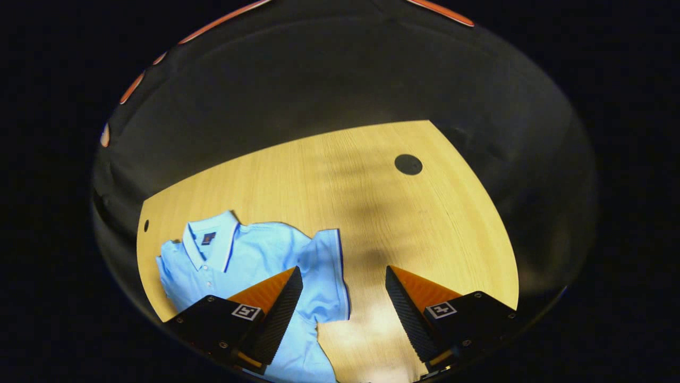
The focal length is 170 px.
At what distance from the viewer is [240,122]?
27.9 centimetres

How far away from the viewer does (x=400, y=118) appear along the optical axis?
1.157ft

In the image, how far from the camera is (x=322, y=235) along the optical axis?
0.786 feet

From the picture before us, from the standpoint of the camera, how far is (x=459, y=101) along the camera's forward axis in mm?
272

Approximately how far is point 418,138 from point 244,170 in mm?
407

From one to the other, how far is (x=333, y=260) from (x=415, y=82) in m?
0.392

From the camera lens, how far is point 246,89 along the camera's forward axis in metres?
0.209

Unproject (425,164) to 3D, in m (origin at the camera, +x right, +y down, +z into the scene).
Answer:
(0.160, -0.067, 0.291)

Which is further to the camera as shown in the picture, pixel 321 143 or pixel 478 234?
pixel 321 143

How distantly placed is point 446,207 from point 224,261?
0.381 metres

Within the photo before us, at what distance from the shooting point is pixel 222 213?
0.272 m

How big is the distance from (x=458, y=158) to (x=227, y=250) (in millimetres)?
489

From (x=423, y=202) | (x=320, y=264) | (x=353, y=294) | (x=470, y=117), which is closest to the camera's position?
(x=353, y=294)

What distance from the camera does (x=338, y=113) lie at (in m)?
0.323

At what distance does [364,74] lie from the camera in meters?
0.230

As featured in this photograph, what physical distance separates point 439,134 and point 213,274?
0.579 m

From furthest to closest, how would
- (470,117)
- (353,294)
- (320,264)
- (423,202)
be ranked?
1. (470,117)
2. (423,202)
3. (320,264)
4. (353,294)

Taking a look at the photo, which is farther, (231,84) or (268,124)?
(268,124)

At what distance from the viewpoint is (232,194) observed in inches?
12.22

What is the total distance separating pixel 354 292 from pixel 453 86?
47.9 cm

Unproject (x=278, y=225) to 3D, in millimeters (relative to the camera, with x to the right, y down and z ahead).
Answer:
(-99, 54, 255)

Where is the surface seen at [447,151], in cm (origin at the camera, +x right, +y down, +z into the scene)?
(23.0, -10.8, 30.4)

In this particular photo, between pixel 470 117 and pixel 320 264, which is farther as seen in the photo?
pixel 470 117
